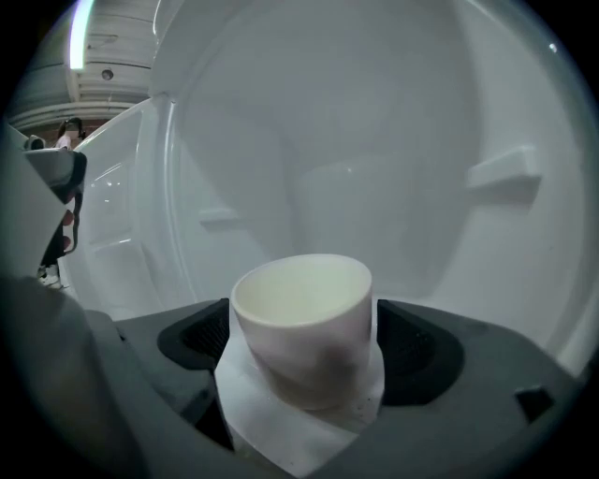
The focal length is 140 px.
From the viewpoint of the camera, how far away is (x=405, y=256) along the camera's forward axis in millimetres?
174

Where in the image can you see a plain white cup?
(305,324)

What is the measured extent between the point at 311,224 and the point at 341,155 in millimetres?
122

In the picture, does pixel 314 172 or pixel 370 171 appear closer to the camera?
pixel 370 171

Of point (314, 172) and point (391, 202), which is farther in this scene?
point (314, 172)

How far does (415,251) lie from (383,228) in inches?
2.20

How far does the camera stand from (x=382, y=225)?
184 mm

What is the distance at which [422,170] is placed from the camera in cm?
14.0

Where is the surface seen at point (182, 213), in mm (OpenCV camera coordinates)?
(-141, -26, 139)

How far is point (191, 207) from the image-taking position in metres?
0.15

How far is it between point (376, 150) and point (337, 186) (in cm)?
7.8

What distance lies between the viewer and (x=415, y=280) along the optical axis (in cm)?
17.1

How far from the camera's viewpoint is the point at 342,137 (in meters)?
0.19

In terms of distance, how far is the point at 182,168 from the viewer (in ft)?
0.42

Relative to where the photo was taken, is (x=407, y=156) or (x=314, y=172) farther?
(x=314, y=172)

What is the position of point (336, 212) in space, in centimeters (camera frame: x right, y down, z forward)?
(5.8, -3.6, 21.9)

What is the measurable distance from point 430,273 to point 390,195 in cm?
12.7

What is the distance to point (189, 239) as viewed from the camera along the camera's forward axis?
14.8cm
